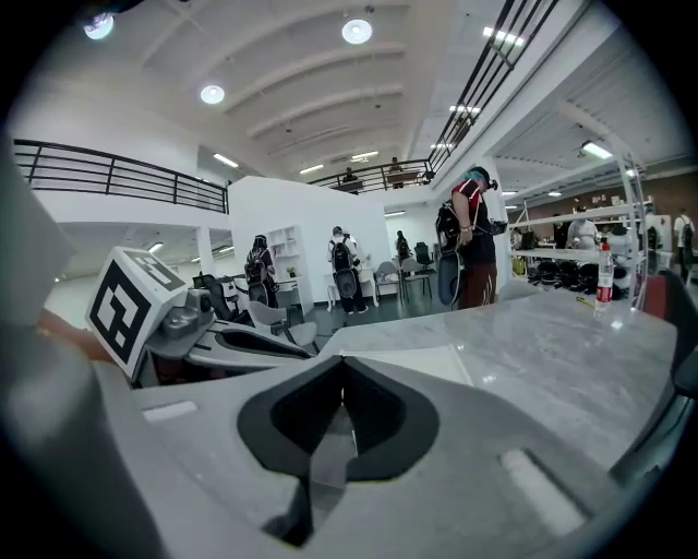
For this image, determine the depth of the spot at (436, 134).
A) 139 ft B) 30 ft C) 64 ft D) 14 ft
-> D
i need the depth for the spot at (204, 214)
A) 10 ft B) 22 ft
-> A
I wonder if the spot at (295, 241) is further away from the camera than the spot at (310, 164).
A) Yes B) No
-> B
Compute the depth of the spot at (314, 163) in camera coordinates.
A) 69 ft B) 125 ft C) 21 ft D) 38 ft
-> C
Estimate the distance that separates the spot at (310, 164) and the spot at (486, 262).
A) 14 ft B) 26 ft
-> B
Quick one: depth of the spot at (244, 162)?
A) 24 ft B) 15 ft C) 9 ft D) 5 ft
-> B
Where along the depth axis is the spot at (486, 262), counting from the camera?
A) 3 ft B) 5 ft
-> A
